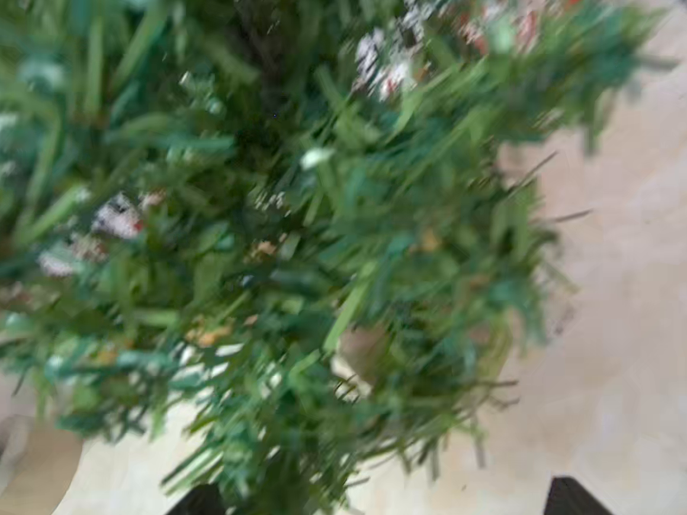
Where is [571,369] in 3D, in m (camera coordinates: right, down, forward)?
(0.143, 0.065, 0.232)

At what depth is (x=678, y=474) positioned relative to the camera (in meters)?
0.180

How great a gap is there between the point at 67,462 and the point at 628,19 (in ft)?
1.694

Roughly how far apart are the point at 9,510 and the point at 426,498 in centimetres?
37.9

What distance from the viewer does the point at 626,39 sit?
66 mm

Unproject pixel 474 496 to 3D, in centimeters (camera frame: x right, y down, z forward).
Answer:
(7.8, 13.3, 22.1)

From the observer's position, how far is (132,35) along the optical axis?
0.072m

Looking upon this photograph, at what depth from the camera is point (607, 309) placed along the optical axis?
24.1 cm

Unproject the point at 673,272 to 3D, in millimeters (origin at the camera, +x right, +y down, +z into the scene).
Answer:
(209, 9, 233)

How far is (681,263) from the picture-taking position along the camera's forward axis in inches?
9.21

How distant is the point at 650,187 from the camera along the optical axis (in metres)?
0.271

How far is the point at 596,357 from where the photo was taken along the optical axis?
0.229 m

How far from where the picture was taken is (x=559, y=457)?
210 mm

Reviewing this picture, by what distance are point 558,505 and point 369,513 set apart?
0.195 meters

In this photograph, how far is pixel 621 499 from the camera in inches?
7.32
